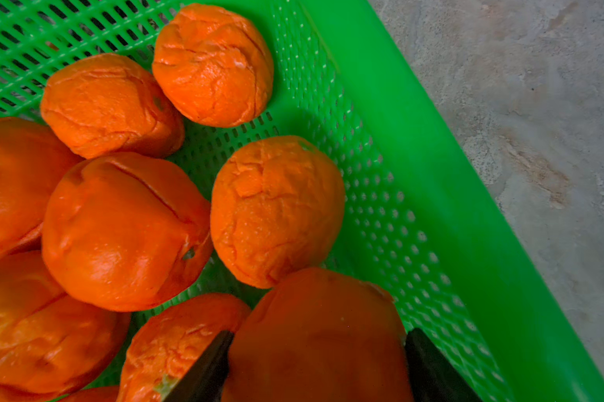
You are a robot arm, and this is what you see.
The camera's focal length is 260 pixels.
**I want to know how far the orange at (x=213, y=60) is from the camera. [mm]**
136 mm

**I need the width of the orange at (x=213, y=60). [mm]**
63 mm

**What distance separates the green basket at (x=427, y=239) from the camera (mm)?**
89 mm

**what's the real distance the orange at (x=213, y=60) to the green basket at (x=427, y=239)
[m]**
0.128 m

